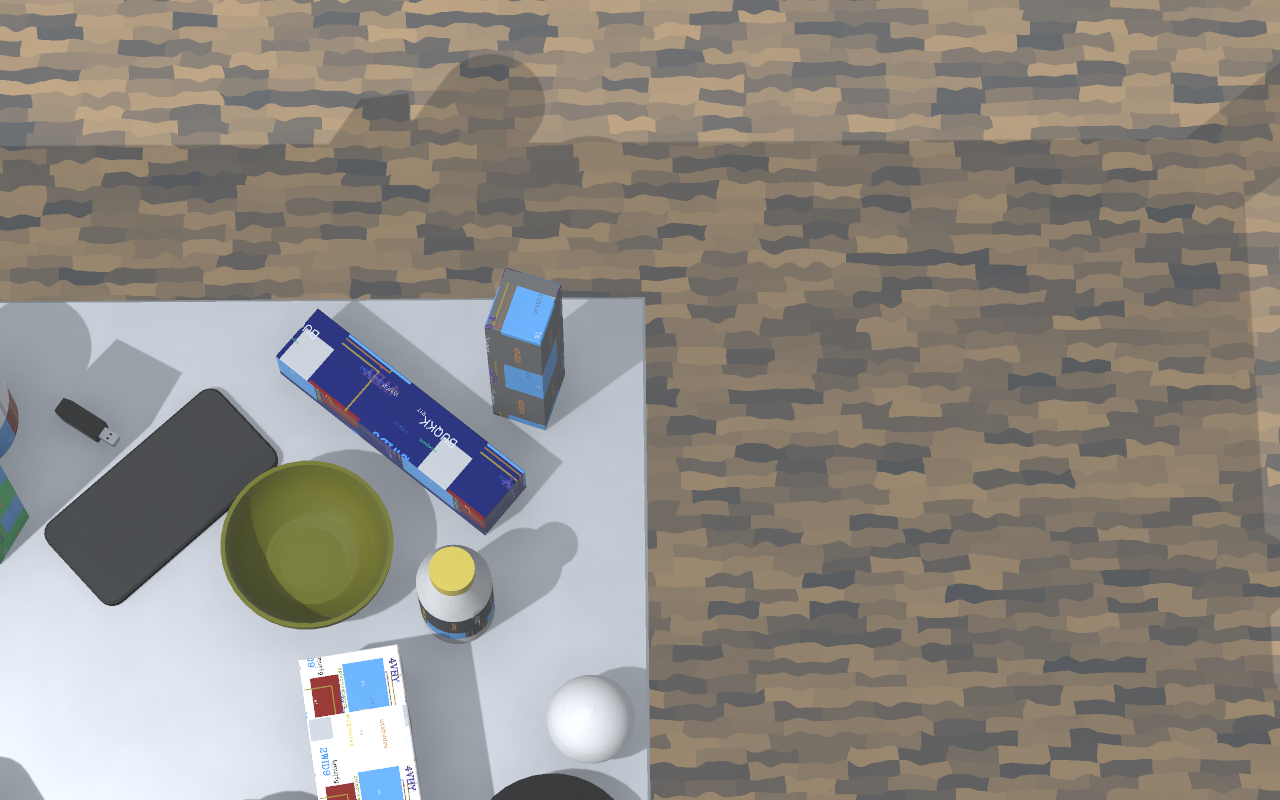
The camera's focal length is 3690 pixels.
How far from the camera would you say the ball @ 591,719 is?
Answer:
About 2.42 metres.
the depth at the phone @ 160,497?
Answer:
About 2.51 metres.
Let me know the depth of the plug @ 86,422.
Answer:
About 2.52 metres.
